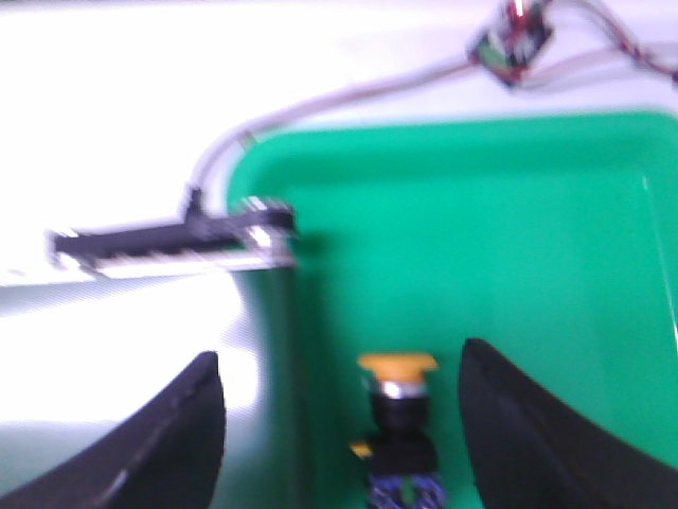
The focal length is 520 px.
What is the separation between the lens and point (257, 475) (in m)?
0.20

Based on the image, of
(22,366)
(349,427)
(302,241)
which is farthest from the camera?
(302,241)

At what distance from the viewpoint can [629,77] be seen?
305 millimetres

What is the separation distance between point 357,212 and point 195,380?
7.77 inches

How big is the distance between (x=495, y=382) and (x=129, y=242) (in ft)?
0.60

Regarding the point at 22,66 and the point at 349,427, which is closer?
the point at 349,427

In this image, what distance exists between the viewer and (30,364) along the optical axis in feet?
0.66

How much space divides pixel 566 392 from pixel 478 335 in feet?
0.17

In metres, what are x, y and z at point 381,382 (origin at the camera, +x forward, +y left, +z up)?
(0.241, -0.018, -0.064)

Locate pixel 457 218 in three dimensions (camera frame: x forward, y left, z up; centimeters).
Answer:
(28.8, -6.3, 1.4)

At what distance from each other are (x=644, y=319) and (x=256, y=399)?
0.21 metres

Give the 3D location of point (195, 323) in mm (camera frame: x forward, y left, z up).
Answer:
(207, 59, -32)

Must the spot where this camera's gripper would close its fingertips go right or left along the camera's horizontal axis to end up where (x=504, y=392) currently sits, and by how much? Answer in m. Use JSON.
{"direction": "right", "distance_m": 0.027}

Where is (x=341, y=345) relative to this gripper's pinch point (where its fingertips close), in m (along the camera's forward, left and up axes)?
(0.154, 0.001, -0.021)

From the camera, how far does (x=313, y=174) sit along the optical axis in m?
0.28

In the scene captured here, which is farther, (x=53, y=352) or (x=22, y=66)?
(x=22, y=66)

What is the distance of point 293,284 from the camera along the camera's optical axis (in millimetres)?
233

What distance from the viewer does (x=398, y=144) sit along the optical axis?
267 millimetres

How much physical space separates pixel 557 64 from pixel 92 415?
0.977ft

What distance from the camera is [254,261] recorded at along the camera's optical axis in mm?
215

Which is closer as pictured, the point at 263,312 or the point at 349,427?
the point at 263,312

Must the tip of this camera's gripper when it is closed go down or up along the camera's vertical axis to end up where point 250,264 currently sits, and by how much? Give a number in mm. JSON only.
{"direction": "up", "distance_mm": 23}

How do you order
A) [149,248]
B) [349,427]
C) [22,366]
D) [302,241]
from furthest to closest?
[302,241], [349,427], [149,248], [22,366]

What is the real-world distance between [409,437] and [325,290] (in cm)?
8.5

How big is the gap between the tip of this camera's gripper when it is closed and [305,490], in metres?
0.12

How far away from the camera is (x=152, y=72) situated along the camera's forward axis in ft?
0.98

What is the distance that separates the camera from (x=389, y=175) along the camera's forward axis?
0.931 feet
